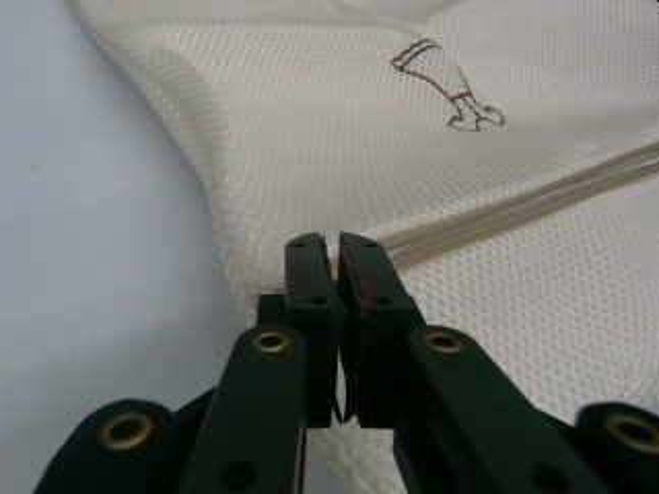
Question: hey which is further back, the surface at <229, 196> or the surface at <305, 301>
Answer: I'd go with the surface at <229, 196>.

Question: Give the 3D distance separating the surface at <305, 301> and the surface at <244, 97>.
Answer: That's roughly 16.7 cm.

Question: The surface at <244, 97> is how far from the camera?
Answer: Looks like 22.1 cm.

Question: Is the camera closer to the surface at <365, 390> than to the surface at <200, 309>?
Answer: yes

